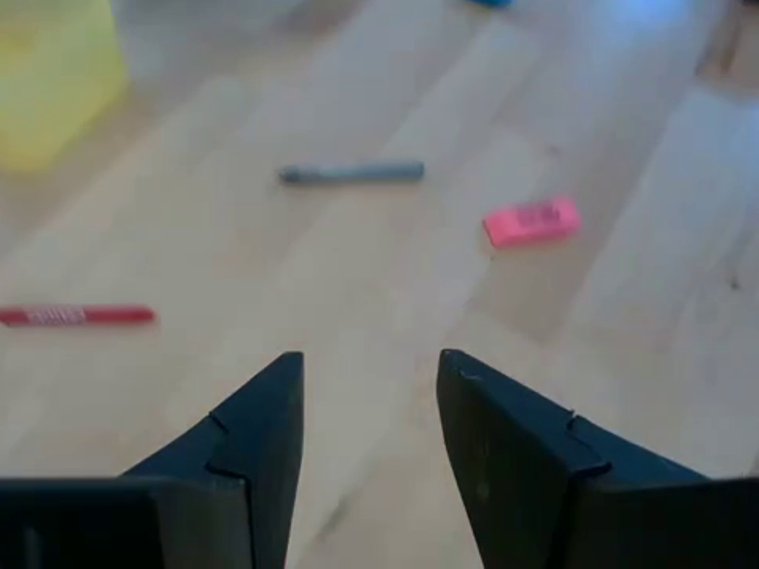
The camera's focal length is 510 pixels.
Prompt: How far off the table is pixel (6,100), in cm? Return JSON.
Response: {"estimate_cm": 5.1}

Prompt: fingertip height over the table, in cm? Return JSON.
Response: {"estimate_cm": 14.0}

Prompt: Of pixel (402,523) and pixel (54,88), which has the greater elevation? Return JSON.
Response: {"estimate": "pixel (54,88)"}

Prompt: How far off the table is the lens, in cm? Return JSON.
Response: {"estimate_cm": 24.6}

